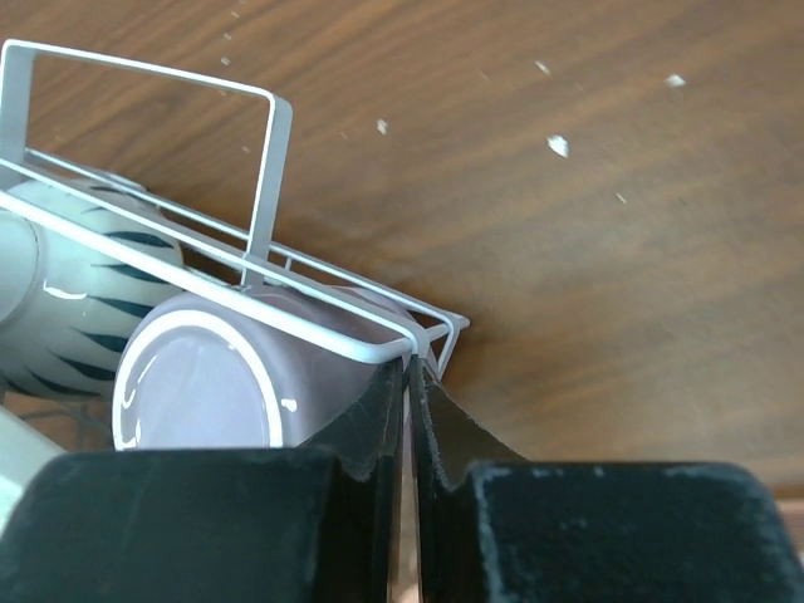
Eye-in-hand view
How far should I advance the hand so its fingertips are level with the dish rack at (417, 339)?
0.7 centimetres
How far forward is the white bowl at (73, 304), measured from the fingertips along where the gripper points?
A) 1.6 centimetres
B) 5.0 centimetres
C) 2.8 centimetres
D) 0.9 centimetres
B
Where is the white bowl at (73, 304) left-right relative to the gripper fingers, and how far?
A) left by 14.0 centimetres
B) right by 14.0 centimetres
A
